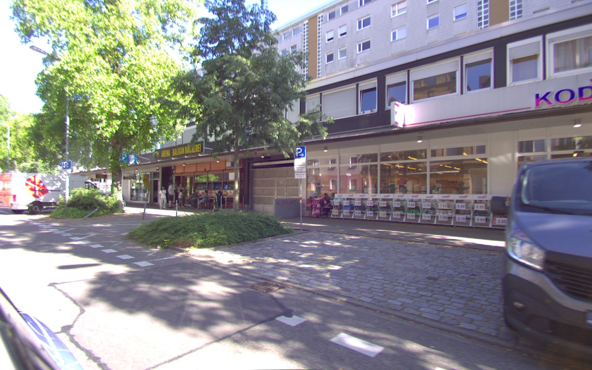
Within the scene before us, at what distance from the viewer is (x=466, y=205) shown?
1111cm

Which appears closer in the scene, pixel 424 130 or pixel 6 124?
pixel 424 130

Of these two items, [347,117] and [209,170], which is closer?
[347,117]

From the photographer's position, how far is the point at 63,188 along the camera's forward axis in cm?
2110

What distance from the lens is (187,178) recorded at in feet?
84.7

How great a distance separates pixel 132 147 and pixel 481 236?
22.2m

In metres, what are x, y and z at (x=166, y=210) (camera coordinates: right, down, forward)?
(-8.76, 1.83, 21.60)

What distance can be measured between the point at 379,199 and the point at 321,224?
10.5 ft

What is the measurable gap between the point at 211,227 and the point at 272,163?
11.1 metres

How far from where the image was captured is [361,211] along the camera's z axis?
47.3 feet

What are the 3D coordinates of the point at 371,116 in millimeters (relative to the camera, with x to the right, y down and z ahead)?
(3758, -3090, 14450)

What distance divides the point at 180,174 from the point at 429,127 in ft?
66.9

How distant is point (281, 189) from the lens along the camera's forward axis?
734 inches

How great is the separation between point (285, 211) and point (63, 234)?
30.8 feet

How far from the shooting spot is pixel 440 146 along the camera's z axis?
12.4 meters

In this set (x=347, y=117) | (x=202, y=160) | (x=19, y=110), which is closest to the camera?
(x=347, y=117)

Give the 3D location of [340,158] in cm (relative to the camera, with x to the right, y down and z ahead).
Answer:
(248, -128, 1557)

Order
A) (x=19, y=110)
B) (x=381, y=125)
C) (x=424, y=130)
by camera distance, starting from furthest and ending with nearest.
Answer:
(x=19, y=110) → (x=381, y=125) → (x=424, y=130)

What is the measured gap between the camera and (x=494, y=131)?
11.2 m

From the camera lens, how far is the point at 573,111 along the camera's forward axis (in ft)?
27.2

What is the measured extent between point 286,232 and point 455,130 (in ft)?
22.9

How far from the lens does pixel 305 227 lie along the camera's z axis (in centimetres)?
1150
